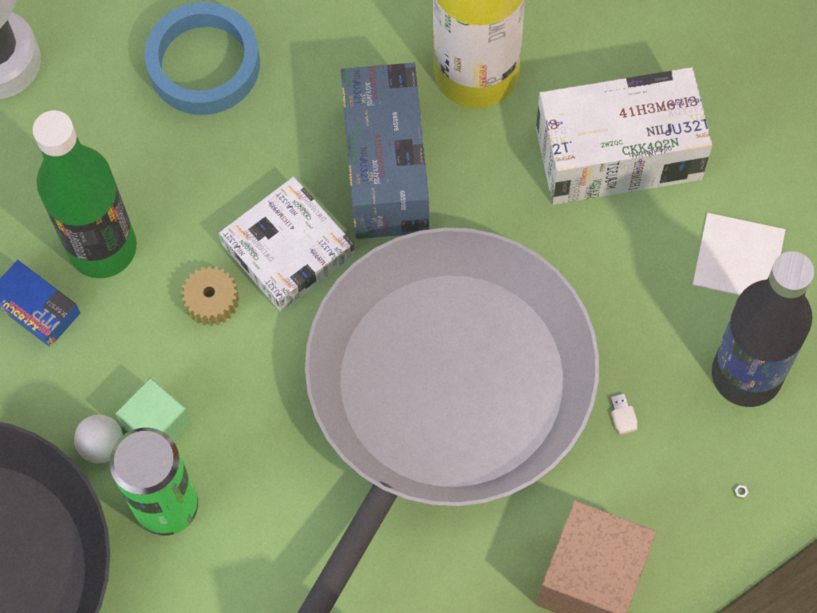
Input: More than 3 meters between the camera and the box seen at (622, 136)? (Y/N)
Output: N
Input: Less than 0.87 meters between the lens and the tile seen at (736, 254)? (Y/N)
Output: N
Input: How far away does the can seen at (154, 480) sit from the point where this was shot?
Output: 1.49 meters.
Input: Using depth, how far is the can seen at (154, 480) from point (720, 194)?
Output: I get 0.56 meters.
Input: Distance between point (477, 235) and the tile seen at (736, 254) please
Output: About 0.22 meters, straight-line.
Input: From the camera, how far is point (477, 235)?
Output: 1.66 meters or so.
Input: Depth reading at point (225, 212)?
Output: 1.72 meters or so.
